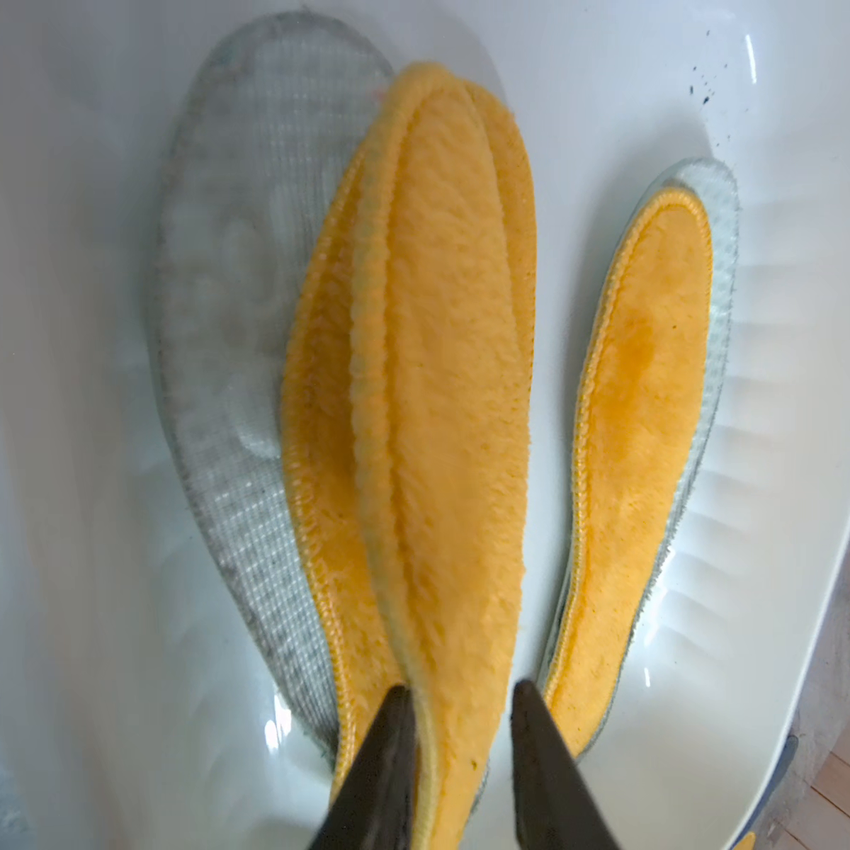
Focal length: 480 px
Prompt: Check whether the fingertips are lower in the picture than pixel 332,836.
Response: no

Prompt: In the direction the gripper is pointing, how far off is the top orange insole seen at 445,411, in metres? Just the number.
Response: 0.025

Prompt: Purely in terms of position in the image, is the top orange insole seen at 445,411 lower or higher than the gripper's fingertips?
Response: higher

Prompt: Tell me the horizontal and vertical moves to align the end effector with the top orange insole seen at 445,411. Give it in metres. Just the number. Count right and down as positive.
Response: [-0.004, -0.049]

